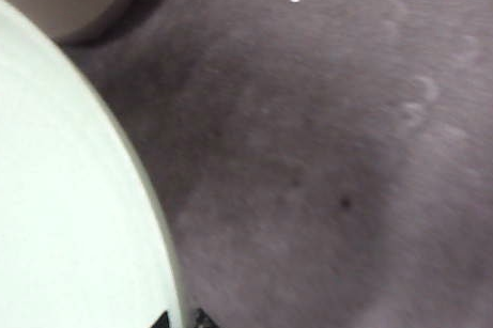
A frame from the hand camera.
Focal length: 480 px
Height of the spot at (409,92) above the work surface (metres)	0.00
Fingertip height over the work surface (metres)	0.09
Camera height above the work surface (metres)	0.22
